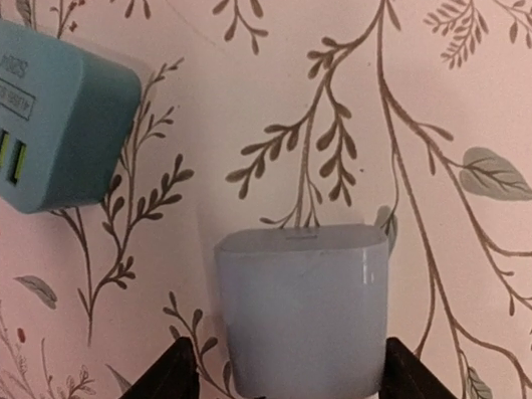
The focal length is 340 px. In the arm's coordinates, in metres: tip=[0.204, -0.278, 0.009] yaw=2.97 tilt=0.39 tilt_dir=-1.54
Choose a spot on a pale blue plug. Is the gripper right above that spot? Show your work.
Pale blue plug: at (304, 313)
Spot straight below the gripper: (288, 358)
Offset right in the image ~ 0.004 m
Offset up in the image ~ 0.023 m
Image right, in the arm's axes = (cos(yaw), sin(yaw)) = (cos(2.97), sin(2.97)) = (-0.985, 0.171)
Image up, in the arm's axes = (-sin(yaw), cos(yaw)) = (-0.171, -0.985)
Move = offset right * image right + offset up * image up = 0.004 * (-0.985, 0.171) + 0.023 * (-0.171, -0.985) = (-0.008, -0.022) m
Goal = tip + move = (0.204, -0.278) + (-0.008, -0.022) = (0.196, -0.300) m
Length of the move = sqrt((-0.008)**2 + (-0.022)**2) = 0.023 m
Lined up (within 0.02 m)? 0.023 >= 0.02, so no
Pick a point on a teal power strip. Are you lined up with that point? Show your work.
Teal power strip: at (39, 136)
Spot straight below the gripper: (288, 358)
Offset right in the image ~ -0.065 m
Offset up in the image ~ 0.065 m
Image right, in the arm's axes = (cos(yaw), sin(yaw)) = (cos(2.97), sin(2.97)) = (-0.985, 0.171)
Image up, in the arm's axes = (-sin(yaw), cos(yaw)) = (-0.171, -0.985)
Move = offset right * image right + offset up * image up = -0.065 * (-0.985, 0.171) + 0.065 * (-0.171, -0.985) = (0.053, -0.075) m
Goal = tip + move = (0.204, -0.278) + (0.053, -0.075) = (0.257, -0.353) m
Length of the move = sqrt(0.053**2 + (-0.075)**2) = 0.092 m
Lined up (within 0.02 m)? 0.092 >= 0.02, so no
